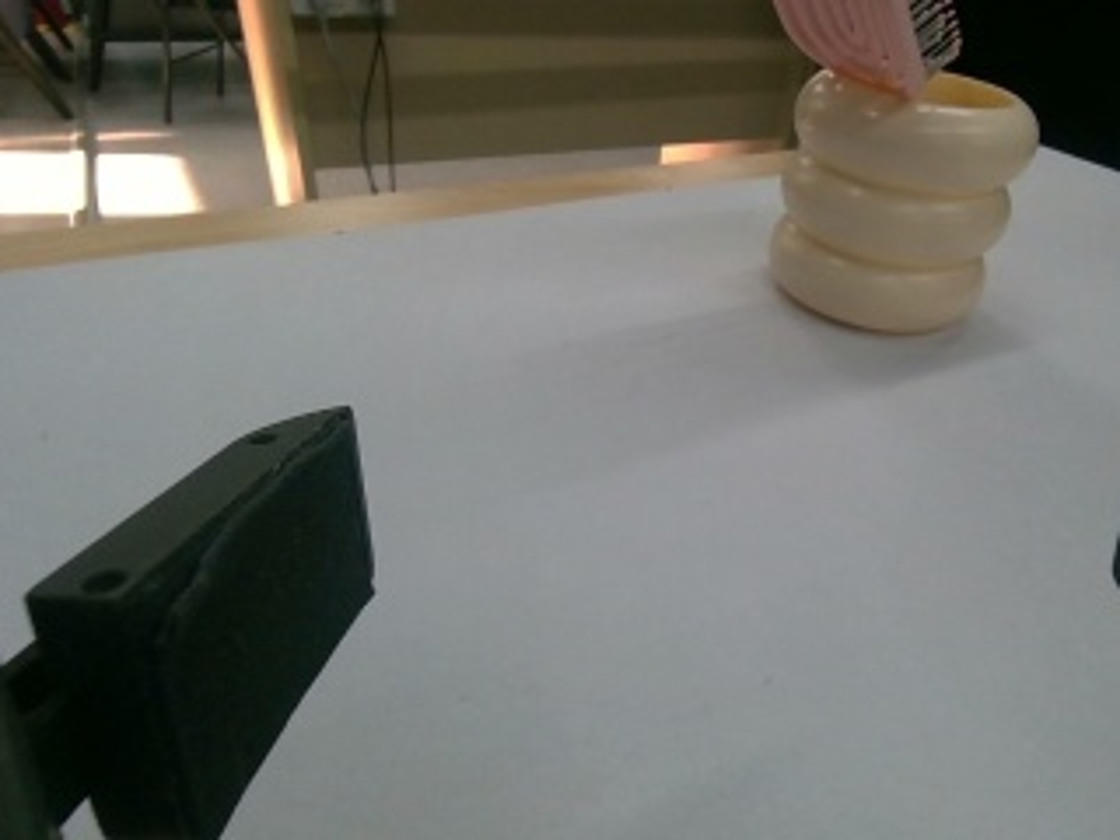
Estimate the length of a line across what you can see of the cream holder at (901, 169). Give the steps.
Physical span ≈ 9.7 cm
Edge pixels: (788, 170), (1005, 225)
Span in pixels = √((1005 - 788)² + (225 - 170)²) = 224 px
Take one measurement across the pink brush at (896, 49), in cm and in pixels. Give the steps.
Physical span ≈ 6.1 cm
Edge pixels: (803, 49), (957, 49)
Span in pixels = 957 - 803 = 154 px
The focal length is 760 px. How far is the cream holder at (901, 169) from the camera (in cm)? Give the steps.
Distance from the camera = focal length × physical span / span in pixels = 760 × 9.7 / 224 = 32.9 cm
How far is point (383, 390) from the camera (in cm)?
27.9
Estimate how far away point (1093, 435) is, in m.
0.30
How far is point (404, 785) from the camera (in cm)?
16.2
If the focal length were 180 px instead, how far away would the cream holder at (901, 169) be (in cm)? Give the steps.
Distance from the camera = focal length × physical span / span in pixels = 180 × 9.7 / 224 = 7.8 cm
